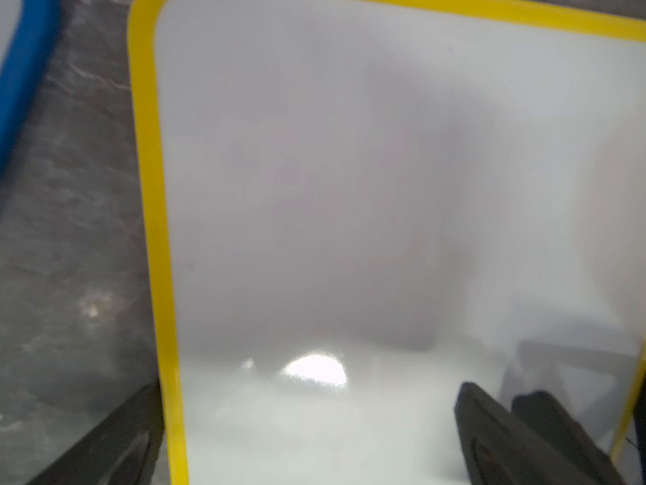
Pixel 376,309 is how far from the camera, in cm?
10.8 cm.
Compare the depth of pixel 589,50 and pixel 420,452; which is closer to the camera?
Pixel 589,50.
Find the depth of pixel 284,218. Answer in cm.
9.1 cm.
